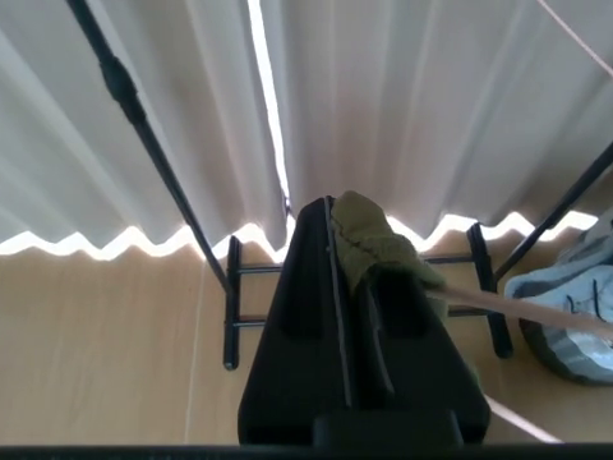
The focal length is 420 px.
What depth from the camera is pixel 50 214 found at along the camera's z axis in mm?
1167

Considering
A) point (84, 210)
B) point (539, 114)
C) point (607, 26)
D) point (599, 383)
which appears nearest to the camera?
point (607, 26)

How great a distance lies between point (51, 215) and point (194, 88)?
654 millimetres

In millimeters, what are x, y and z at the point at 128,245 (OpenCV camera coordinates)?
(-571, 51, 1341)

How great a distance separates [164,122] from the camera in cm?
85.0

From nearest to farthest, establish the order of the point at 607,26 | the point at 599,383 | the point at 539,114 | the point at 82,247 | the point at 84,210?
the point at 607,26 < the point at 539,114 < the point at 599,383 < the point at 84,210 < the point at 82,247

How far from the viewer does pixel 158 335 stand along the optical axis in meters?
1.209

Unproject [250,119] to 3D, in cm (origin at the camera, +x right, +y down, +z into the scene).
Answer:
(-11.1, -22.3, 84.3)

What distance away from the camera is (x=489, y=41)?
2.274 ft

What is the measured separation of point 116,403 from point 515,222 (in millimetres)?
1264

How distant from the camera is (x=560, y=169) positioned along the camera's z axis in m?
1.021

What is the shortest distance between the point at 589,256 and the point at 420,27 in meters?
0.493

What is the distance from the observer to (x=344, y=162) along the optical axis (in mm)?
1021

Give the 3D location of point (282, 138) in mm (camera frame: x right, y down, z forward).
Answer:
(-50, -195, 890)

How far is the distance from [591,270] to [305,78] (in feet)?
2.011

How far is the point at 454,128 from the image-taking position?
88.0cm

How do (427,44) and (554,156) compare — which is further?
(554,156)

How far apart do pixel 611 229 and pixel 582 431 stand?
0.561 m

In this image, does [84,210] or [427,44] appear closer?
[427,44]

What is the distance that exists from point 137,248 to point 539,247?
124.6 centimetres

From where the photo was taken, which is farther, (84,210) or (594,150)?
(84,210)

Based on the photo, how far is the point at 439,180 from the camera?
1044 mm

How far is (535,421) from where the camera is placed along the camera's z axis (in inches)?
41.16
